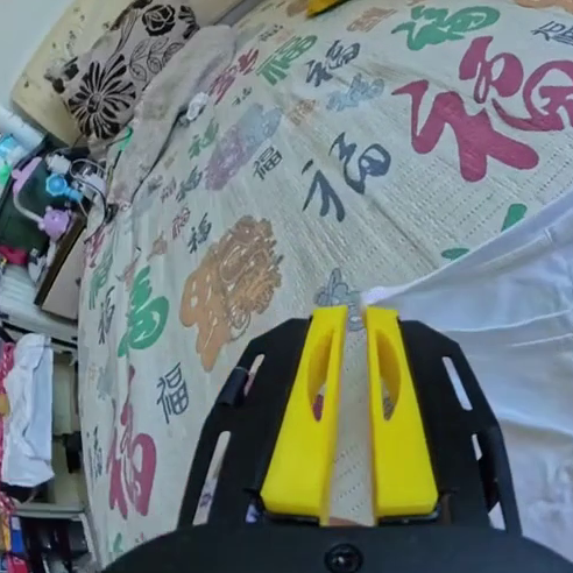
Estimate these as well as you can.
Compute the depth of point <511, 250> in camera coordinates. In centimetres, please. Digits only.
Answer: 19.5
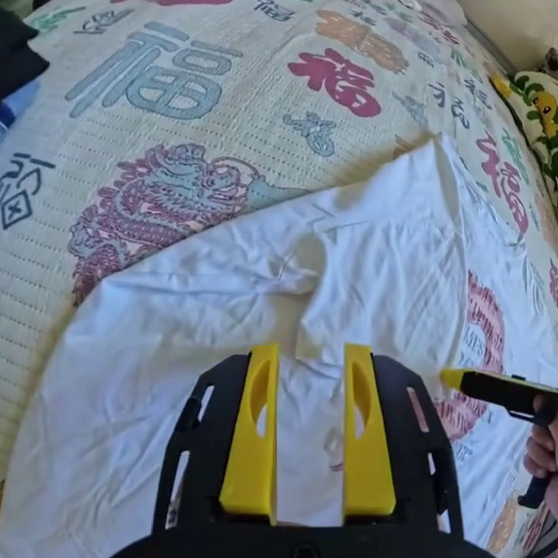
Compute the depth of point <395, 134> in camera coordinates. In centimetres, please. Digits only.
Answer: 30.5
